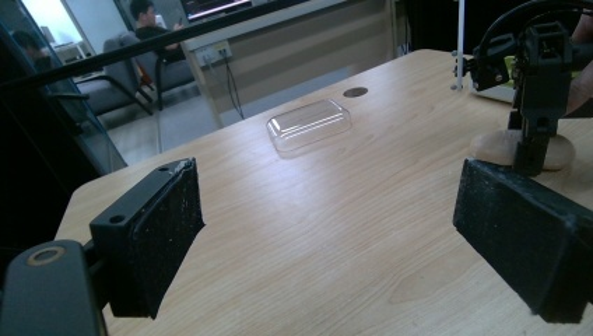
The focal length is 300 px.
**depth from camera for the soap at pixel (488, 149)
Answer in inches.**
13.4 in.

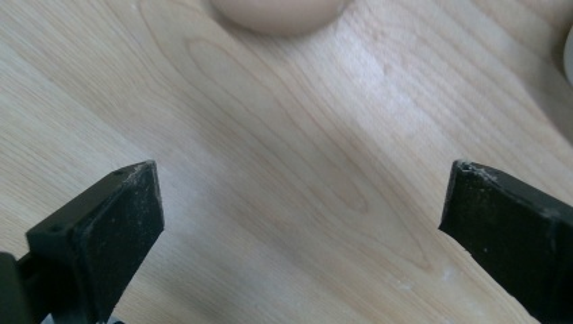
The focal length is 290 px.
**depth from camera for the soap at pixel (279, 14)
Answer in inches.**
4.3 in.

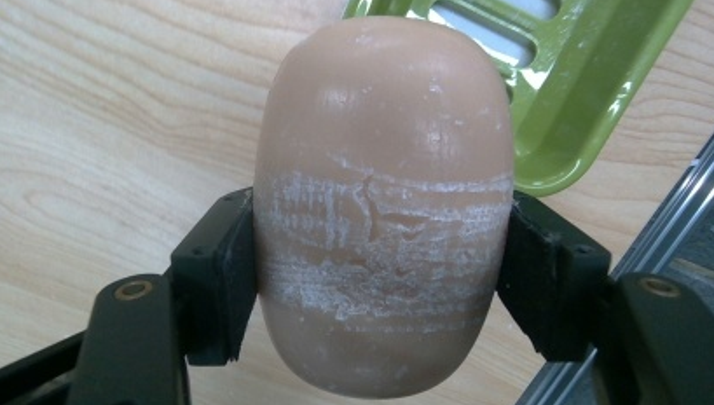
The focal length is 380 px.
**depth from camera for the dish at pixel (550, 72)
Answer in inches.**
5.7 in.

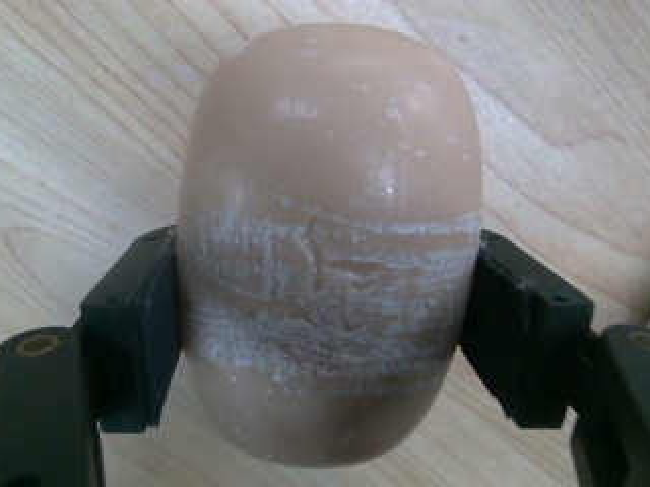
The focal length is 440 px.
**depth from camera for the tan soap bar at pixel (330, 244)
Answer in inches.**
2.7 in.

